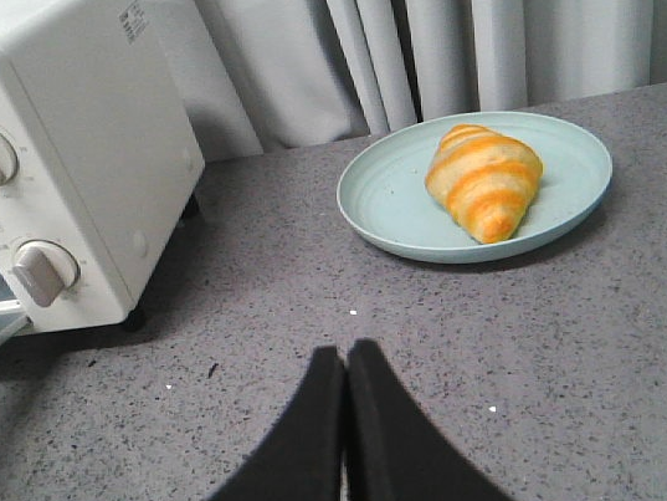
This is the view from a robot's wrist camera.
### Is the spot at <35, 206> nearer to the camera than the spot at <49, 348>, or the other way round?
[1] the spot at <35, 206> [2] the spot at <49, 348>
[1]

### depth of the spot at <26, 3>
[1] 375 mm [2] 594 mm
[1]

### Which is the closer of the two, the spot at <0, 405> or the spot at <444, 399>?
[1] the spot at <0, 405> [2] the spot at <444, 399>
[2]

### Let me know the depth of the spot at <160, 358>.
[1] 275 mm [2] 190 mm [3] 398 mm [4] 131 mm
[3]

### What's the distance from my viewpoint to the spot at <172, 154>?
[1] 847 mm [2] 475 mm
[2]

